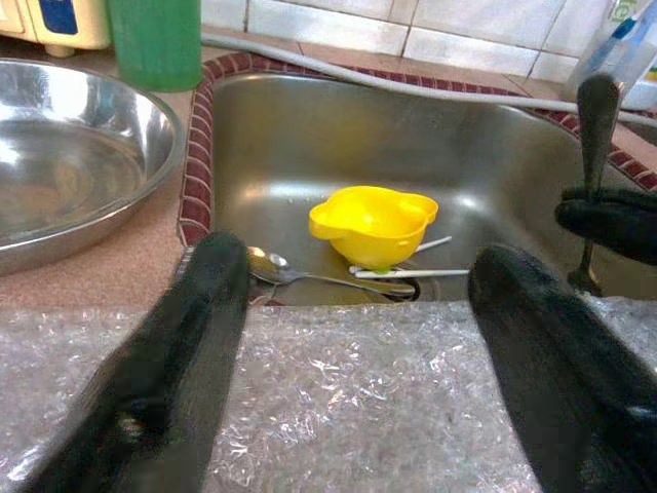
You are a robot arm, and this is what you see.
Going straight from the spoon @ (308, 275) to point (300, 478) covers 11.8 inches.
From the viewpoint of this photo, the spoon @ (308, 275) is 16.0 inches away.
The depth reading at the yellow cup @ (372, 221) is 17.7 inches.
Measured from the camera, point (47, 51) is 11.4 inches away.
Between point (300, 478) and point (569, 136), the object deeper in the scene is point (569, 136).
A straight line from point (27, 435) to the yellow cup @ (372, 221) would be 14.6 inches long.
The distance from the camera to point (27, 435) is 4.2 inches.
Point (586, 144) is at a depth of 7.0 inches.
